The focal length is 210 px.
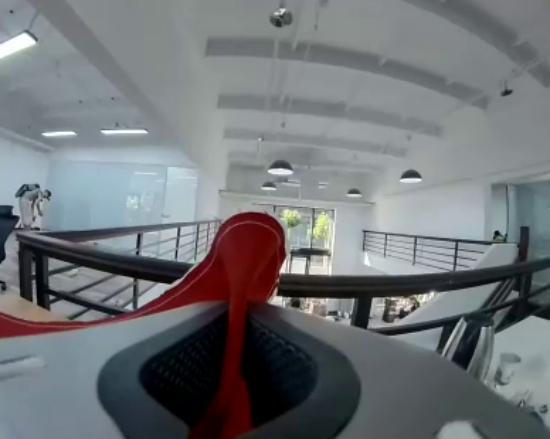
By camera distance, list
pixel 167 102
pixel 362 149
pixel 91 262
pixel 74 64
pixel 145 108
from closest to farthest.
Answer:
pixel 91 262 → pixel 145 108 → pixel 167 102 → pixel 74 64 → pixel 362 149

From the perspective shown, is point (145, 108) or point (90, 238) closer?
point (90, 238)

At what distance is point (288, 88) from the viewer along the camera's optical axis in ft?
12.240

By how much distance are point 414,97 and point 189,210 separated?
562.1 centimetres

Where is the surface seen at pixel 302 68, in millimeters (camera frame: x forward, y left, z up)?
(3108, -542, 2483)

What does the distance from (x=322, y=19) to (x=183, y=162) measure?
14.498 feet

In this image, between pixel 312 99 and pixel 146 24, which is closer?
pixel 146 24

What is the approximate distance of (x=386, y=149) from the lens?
18.970ft

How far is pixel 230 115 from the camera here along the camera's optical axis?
184.42 inches

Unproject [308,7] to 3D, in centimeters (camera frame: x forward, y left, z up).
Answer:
(193.1, -52.6, 254.0)

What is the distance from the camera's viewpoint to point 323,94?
12.716 ft

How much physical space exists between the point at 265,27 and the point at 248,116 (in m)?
2.542

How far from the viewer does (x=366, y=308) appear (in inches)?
32.06

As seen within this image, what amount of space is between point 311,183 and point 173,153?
444.8cm

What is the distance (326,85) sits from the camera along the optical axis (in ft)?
11.801

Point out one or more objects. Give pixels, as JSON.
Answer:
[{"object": "cloth", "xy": [241, 248]}]

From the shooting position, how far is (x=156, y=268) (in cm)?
68.3

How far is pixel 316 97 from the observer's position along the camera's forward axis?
3.972 meters
